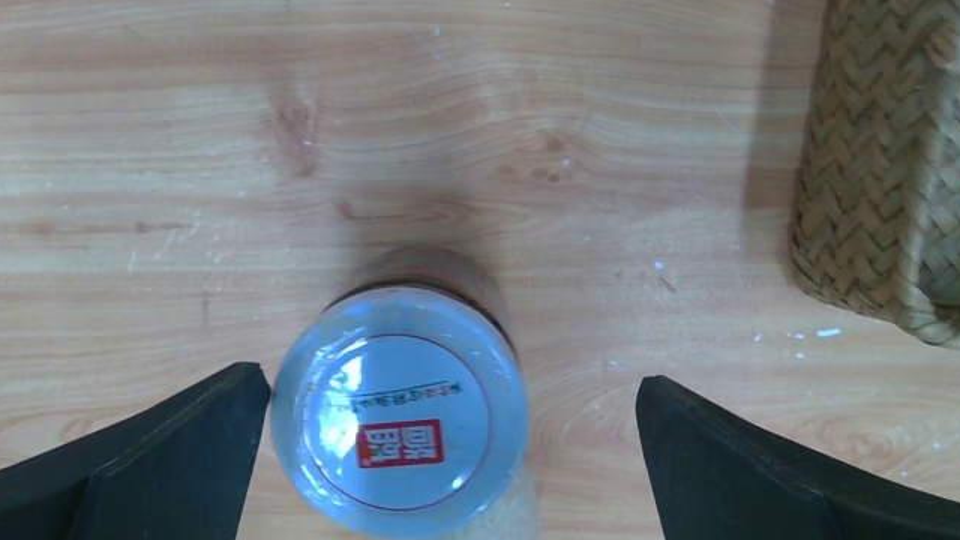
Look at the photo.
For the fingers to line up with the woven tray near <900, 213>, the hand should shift 12.4 cm to the right.
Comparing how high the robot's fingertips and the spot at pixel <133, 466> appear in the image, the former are higher.
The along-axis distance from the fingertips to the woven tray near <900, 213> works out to 5.4 cm.
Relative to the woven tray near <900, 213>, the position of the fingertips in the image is lower.
